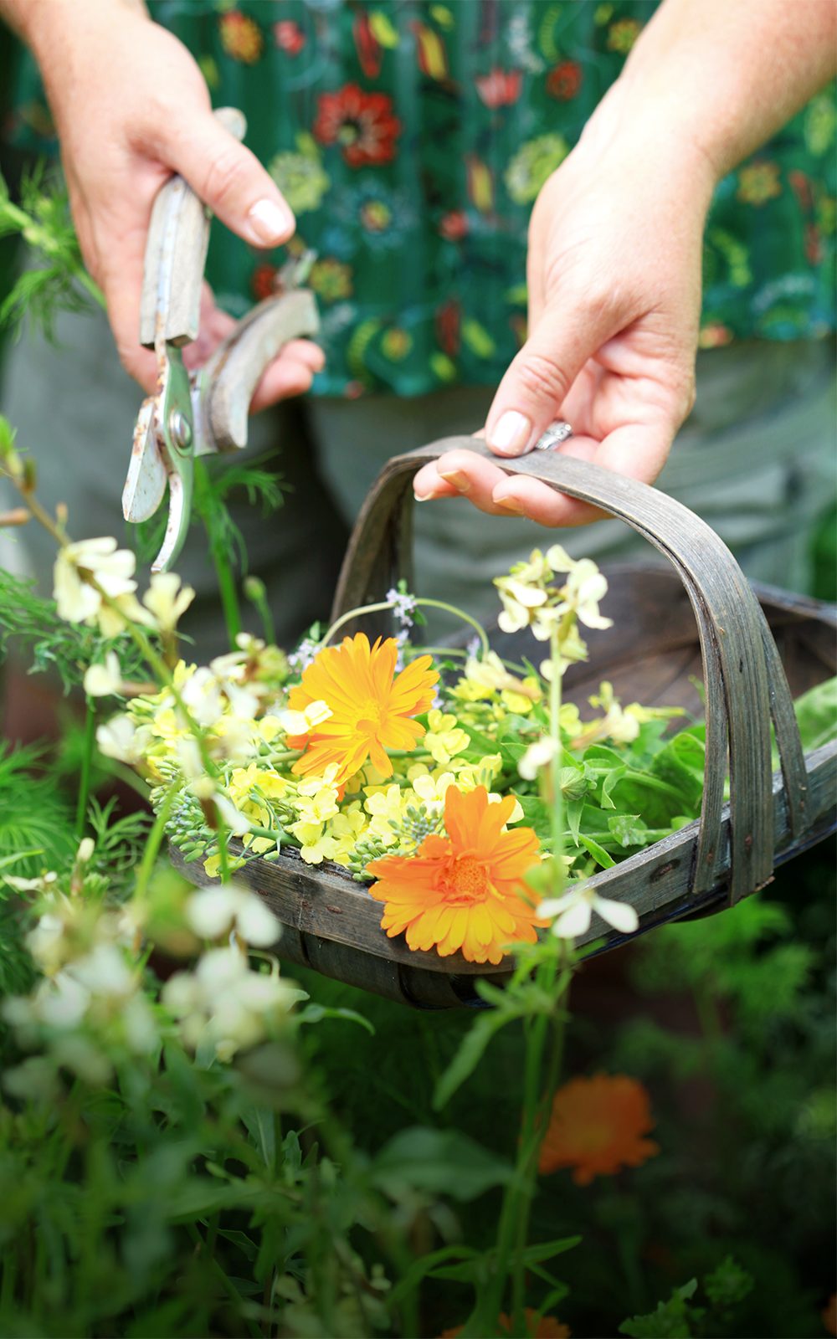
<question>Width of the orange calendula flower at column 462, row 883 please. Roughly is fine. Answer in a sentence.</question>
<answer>The width of the orange calendula flower at column 462, row 883 is 6cm.</answer>
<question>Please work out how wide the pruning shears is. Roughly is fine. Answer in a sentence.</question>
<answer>The physical width of the pruning shears comes out to 7cm.</answer>
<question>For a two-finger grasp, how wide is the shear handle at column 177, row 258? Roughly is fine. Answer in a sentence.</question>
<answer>To fit around the shear handle at column 177, row 258, the fingers should spread 2cm.</answer>
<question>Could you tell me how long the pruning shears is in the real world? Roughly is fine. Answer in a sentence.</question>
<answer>The length of the pruning shears is about 19cm.</answer>
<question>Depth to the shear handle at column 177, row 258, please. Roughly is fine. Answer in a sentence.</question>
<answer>From where the picture was taken, the shear handle at column 177, row 258 is about 72cm away.</answer>
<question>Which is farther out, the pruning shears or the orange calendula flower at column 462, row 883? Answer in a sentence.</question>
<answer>Between the pruning shears and the orange calendula flower at column 462, row 883, the greater distance from the camera belongs to the pruning shears.</answer>
